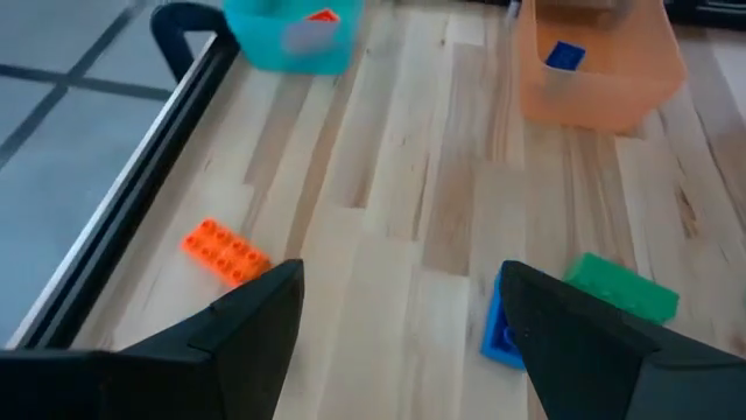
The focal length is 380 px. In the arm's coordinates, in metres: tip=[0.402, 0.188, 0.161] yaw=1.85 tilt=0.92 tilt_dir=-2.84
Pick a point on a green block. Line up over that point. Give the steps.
Green block: pixel (610, 281)
Going straight down, the gripper lands at: (397, 378)
Offset right in the image ≈ 0.149 m
Offset up in the image ≈ 0.057 m
Image right, in the arm's axes = (cos(yaw), sin(yaw)) = (cos(1.85), sin(1.85)) = (-0.276, 0.961)
Image up, in the arm's axes = (-sin(yaw), cos(yaw)) = (-0.961, -0.276)
Move = offset right · image right + offset up · image up = 0.149 · (-0.276, 0.961) + 0.057 · (-0.961, -0.276) = (-0.096, 0.127) m
Target = tip + move = (0.402, 0.188) + (-0.096, 0.127) = (0.306, 0.315) m
Length of the move = √((-0.096)² + 0.127²) = 0.159 m
Lined up before the move (within 0.02 m)? 0.159 ≥ 0.02, so no
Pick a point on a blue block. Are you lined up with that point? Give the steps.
Blue block: pixel (565, 56)
Going straight down, the gripper lands at: (397, 378)
Offset right in the image ≈ 0.186 m
Offset up in the image ≈ 0.309 m
Image right, in the arm's axes = (cos(yaw), sin(yaw)) = (cos(1.85), sin(1.85)) = (-0.276, 0.961)
Image up, in the arm's axes = (-sin(yaw), cos(yaw)) = (-0.961, -0.276)
Move = offset right · image right + offset up · image up = 0.186 · (-0.276, 0.961) + 0.309 · (-0.961, -0.276) = (-0.348, 0.093) m
Target = tip + move = (0.402, 0.188) + (-0.348, 0.093) = (0.054, 0.281) m
Length of the move = √((-0.348)² + 0.093²) = 0.360 m
Lined up (within 0.02 m)? 0.360 ≥ 0.02, so no
